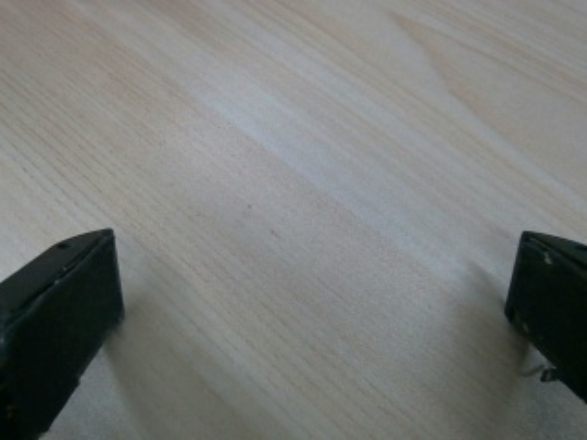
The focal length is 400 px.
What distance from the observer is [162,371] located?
8.9cm

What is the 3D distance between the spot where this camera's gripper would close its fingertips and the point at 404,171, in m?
0.033

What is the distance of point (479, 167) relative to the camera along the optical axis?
0.374 feet

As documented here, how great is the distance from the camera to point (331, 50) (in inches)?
5.13

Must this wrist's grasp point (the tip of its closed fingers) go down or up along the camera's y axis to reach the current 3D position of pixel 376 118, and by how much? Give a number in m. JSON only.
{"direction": "up", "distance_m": 0.037}

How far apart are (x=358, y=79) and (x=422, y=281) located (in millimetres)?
66

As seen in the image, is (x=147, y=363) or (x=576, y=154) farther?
(x=576, y=154)

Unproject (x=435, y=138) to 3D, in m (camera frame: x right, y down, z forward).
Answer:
(0.041, -0.024, 0.118)

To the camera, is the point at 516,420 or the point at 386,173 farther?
the point at 386,173

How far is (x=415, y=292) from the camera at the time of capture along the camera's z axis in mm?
99

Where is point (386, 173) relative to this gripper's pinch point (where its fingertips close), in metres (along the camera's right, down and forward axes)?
(0.021, -0.020, 0.000)

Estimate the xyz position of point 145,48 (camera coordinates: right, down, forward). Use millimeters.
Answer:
(-48, -56, 128)

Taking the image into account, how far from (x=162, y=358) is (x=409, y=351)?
0.057 m

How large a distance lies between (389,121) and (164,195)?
0.069 metres

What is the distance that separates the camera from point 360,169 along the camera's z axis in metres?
0.113

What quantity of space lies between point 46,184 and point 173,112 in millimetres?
41

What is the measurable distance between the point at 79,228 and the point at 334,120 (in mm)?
78

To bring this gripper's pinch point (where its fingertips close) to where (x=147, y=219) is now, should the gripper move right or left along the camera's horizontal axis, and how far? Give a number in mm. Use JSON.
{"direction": "left", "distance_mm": 43}

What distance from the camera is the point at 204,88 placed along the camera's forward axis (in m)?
0.122

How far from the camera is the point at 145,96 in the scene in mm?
120

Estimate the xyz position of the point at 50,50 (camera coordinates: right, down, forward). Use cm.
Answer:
(-7.9, -5.5, 12.6)

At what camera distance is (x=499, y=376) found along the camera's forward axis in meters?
0.090

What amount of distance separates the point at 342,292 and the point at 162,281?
44mm

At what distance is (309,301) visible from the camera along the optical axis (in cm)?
9.7

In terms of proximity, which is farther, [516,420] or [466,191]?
[466,191]
